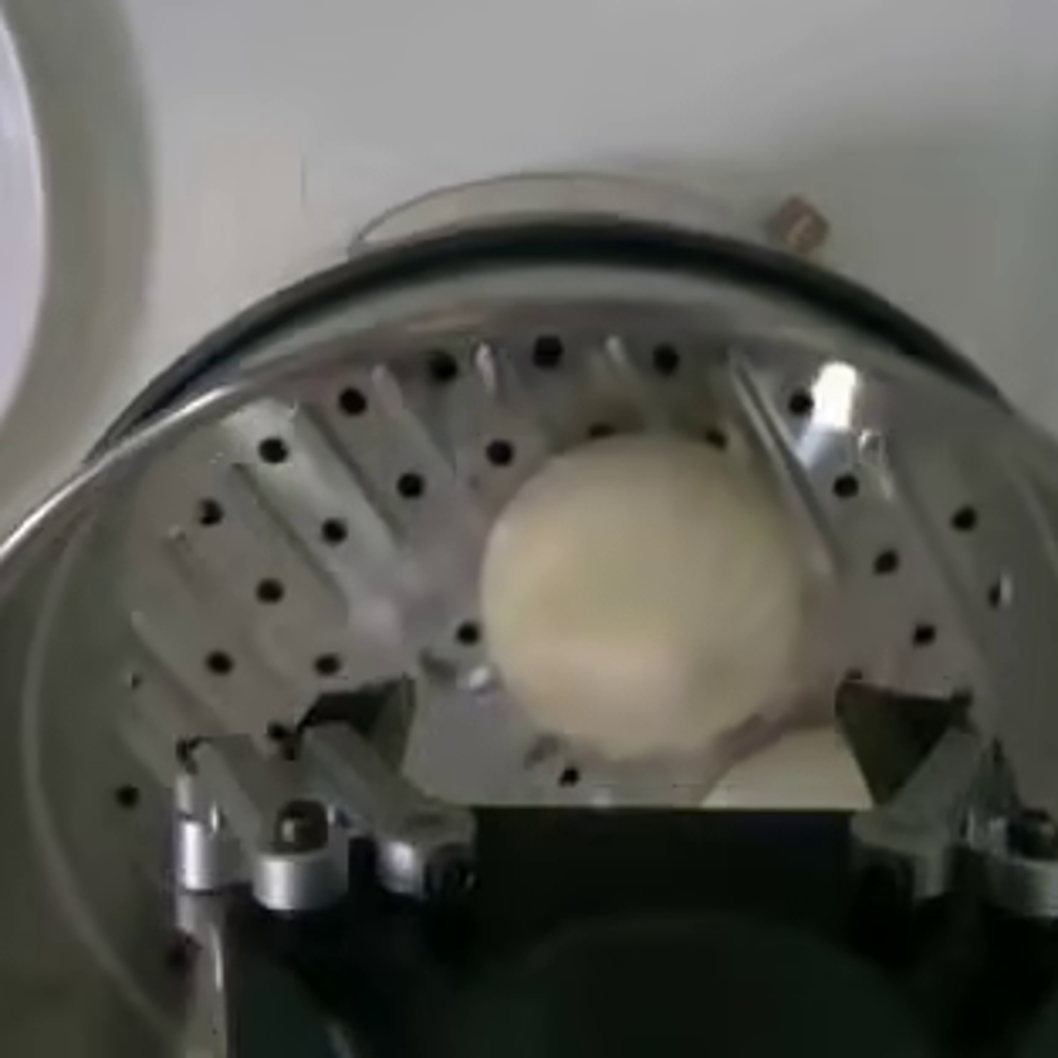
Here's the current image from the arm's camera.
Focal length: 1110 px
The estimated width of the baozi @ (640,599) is 7 cm.
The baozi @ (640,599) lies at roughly 24 cm from the camera.
